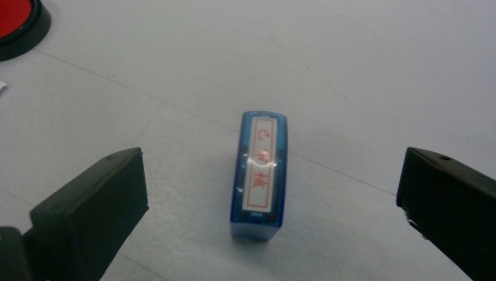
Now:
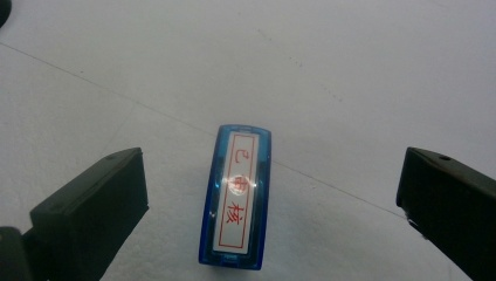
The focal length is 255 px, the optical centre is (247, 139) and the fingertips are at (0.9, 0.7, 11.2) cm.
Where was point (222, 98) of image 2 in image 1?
[239, 96]
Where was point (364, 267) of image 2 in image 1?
[370, 243]
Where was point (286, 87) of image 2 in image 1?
[295, 85]
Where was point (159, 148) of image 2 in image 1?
[184, 140]
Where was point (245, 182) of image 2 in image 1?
[267, 155]
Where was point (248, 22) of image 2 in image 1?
[259, 30]
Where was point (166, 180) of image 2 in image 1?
[191, 168]
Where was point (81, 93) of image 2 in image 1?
[113, 94]
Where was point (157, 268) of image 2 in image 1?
[185, 244]
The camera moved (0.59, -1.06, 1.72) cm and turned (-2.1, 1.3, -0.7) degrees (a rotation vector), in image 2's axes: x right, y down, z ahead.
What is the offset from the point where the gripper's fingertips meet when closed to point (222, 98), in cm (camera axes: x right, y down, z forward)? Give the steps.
Match in image 1: (239, 96)
Lens distortion: small, but the point shifts too little to triangulate reliably
Depth ~ 15.8 cm
Right of the camera = (x - centre x) * depth / focal length = (222 - 247) * 15.8 / 255 = -1.5 cm
Down from the camera = (y - centre y) * depth / focal length = (98 - 139) * 15.8 / 255 = -2.5 cm
Offset = (right, down, depth) - fingertips = (-1.5, -2.5, 15.8) - (0.9, 0.7, 11.2) = (-2.4, -3.2, 4.6) cm
Is that point where the fingertips would close? no
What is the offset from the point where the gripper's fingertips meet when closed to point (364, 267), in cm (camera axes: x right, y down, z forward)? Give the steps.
Match in image 1: (370, 243)
Lens distortion: small
Without the rotation = (370, 243) rotated by (2.1, -1.3, 0.7) degrees = (360, 233)
Disparity in y = 233 - 267 = -34 px
Pixels from centre = 233 - 139 = 94 px
Depth = (focal length * move down - pixels from centre * move ahead) / disparity = (255 * (-1.06) - 94 * 1.72) / (-34) = (-270.3 - 161.68) / (-34) = -431.98 / (-34) = 12.7 cm
Right of the camera = (x - centre x) * depth / focal length = (364 - 247) * 12.7 / 255 = 5.8 cm
Down from the camera = (y - centre y) * depth / focal length = (267 - 139) * 12.7 / 255 = 6.4 cm
Offset = (right, down, depth) - fingertips = (5.8, 6.4, 12.7) - (0.9, 0.7, 11.2) = (4.9, 5.7, 1.5) cm
Is that point where the fingertips would close? no
